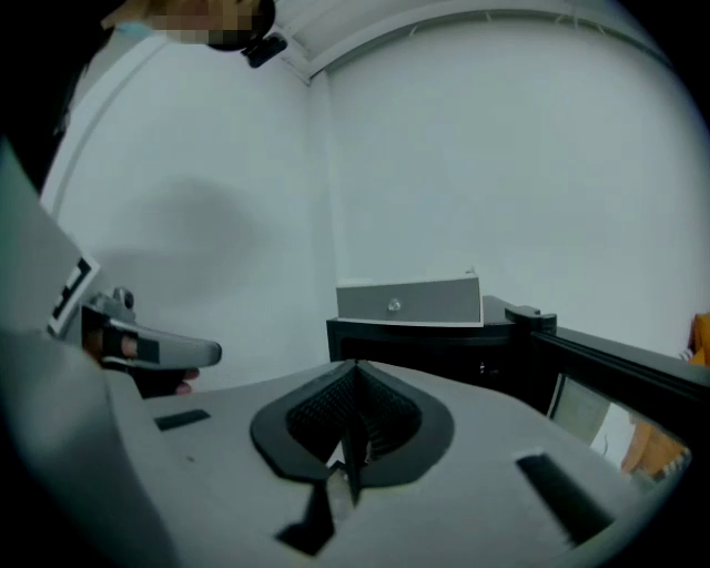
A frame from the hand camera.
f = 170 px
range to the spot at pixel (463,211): 487 mm
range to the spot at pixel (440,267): 529 mm
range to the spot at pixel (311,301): 729 mm
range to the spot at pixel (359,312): 294 mm
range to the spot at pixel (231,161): 453 mm
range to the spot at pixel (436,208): 532 mm
